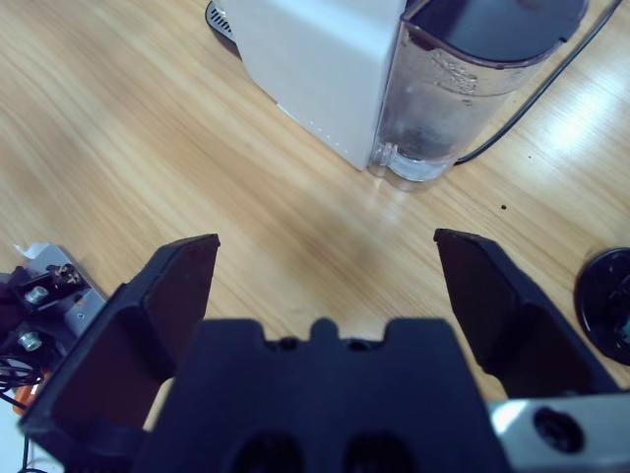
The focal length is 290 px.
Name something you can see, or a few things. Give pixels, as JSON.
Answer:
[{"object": "black cable", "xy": [533, 101]}]

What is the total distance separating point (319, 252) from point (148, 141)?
22.9 centimetres

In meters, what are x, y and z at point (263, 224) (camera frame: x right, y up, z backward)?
(-0.061, 0.027, -0.301)

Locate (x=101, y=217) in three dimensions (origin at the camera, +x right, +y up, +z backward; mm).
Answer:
(-234, 35, -308)

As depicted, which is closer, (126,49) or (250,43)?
(250,43)

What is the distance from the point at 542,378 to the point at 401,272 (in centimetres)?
21.7

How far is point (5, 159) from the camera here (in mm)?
328

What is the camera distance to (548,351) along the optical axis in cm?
6.9

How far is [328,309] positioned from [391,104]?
182 mm

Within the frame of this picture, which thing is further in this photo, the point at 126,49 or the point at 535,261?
the point at 126,49

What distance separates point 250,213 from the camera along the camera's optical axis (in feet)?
0.995

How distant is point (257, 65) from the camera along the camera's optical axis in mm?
288

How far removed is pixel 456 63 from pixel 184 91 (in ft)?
1.011

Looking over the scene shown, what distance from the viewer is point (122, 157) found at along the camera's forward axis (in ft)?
1.054

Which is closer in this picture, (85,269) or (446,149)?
(446,149)

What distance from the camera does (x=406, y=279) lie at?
0.285m

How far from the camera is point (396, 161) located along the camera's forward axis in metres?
0.260

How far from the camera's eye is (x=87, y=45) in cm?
35.3
